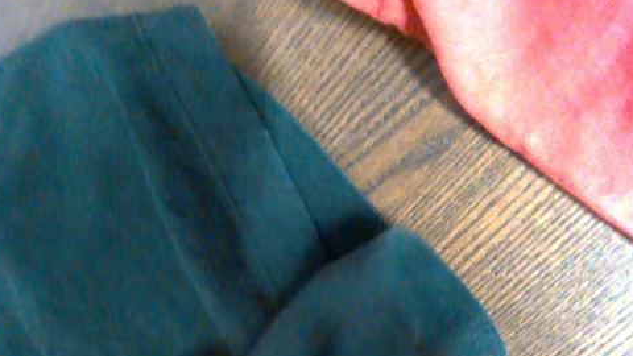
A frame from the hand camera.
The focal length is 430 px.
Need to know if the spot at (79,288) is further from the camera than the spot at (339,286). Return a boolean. True
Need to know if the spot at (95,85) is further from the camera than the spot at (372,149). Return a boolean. True
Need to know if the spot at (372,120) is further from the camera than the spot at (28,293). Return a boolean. False
